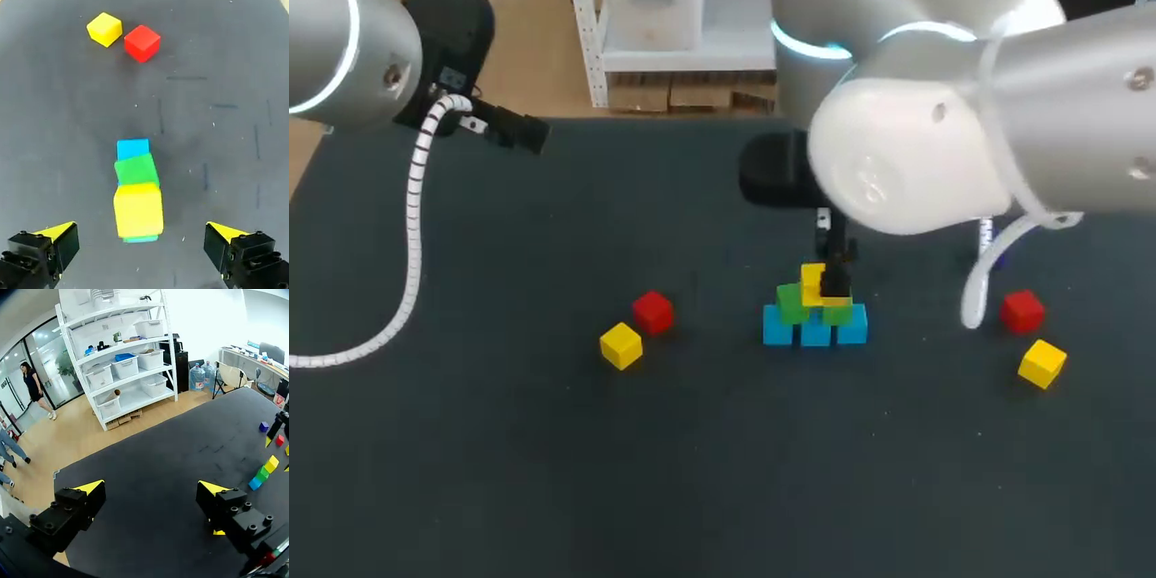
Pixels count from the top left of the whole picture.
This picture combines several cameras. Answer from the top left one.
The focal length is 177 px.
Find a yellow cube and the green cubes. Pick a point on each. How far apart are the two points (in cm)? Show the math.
Yellow cube: pixel (138, 209), depth ≈ 10.9 cm
Green cubes: pixel (136, 170), depth ≈ 13.8 cm
Gap across the image ≈ 2.4 cm
Depth gap = 13.8 - 10.9 = 2.9 cm
Straight-line distance = sqrt(gap across the image^2 + depth gap^2) = sqrt(2.4^2 + 2.9^2) = 3.8 cm
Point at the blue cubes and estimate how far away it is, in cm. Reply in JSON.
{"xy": [132, 147], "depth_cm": 16.6}
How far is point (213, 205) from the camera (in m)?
0.204
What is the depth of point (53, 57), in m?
0.180
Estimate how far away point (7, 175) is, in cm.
18.8
